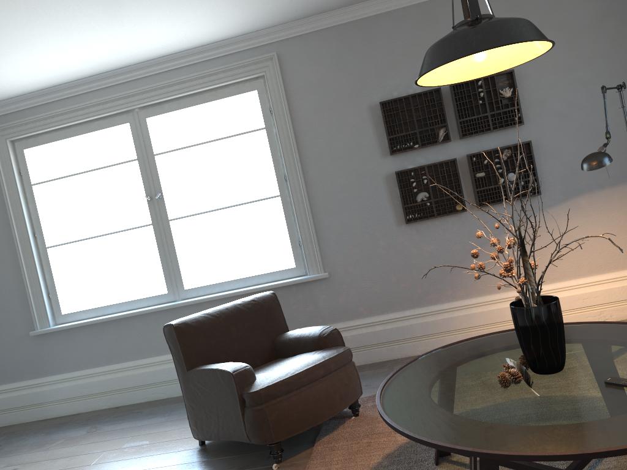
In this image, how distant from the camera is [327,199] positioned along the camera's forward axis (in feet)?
14.2

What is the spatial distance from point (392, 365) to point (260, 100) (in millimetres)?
2330

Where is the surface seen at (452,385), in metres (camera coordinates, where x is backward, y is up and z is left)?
(-2.13, -0.60, -0.55)

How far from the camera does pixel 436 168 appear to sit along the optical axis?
416 cm

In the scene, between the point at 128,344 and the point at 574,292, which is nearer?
the point at 574,292

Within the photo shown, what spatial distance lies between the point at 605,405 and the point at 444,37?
132 cm

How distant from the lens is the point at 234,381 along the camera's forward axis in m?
2.83

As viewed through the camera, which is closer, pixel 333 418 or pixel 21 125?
pixel 333 418

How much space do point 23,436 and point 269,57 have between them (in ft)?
11.9

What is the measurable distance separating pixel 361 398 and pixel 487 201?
1.74m

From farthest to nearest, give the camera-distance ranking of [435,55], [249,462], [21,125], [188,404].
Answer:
[21,125]
[188,404]
[249,462]
[435,55]

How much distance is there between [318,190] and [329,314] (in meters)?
1.00

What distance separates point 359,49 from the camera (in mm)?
4204

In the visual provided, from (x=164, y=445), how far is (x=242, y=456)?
0.71m

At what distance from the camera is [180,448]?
11.1 feet

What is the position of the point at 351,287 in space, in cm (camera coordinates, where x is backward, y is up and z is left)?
(-433, -45, -30)

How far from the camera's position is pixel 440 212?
419cm

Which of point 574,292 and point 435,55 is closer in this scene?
point 435,55

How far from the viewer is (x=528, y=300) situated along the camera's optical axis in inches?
81.5

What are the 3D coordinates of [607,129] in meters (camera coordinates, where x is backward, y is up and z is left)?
(-3.00, 0.56, -1.62)

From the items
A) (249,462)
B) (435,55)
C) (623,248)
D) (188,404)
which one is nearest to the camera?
(435,55)

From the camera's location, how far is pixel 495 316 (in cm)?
415

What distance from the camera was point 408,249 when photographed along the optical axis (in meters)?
4.25
